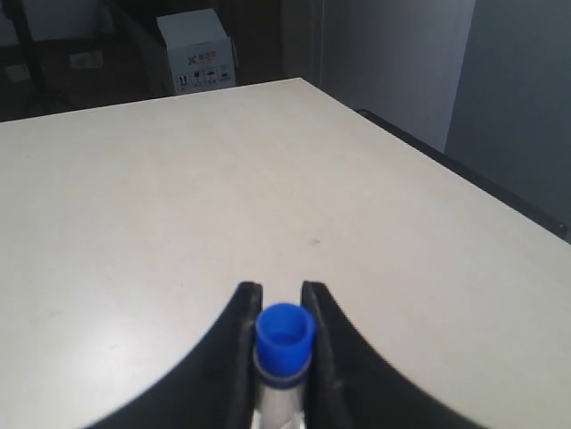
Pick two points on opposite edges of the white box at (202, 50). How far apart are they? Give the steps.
Real size ~ 20.7 cm
Edge pixels: (168, 57), (231, 45)
Apparent size = sqrt((231 - 168)**2 + (57 - 45)**2) = 64 px
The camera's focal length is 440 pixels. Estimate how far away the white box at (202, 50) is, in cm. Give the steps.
Depth = focal length * real size / apparent size = 440 * 20.7 / 64 = 142.3 cm
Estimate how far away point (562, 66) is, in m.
0.644
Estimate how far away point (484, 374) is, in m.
0.268
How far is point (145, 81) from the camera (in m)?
1.631
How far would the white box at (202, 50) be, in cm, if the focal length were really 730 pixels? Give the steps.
Depth = focal length * real size / apparent size = 730 * 20.7 / 64 = 236.1 cm
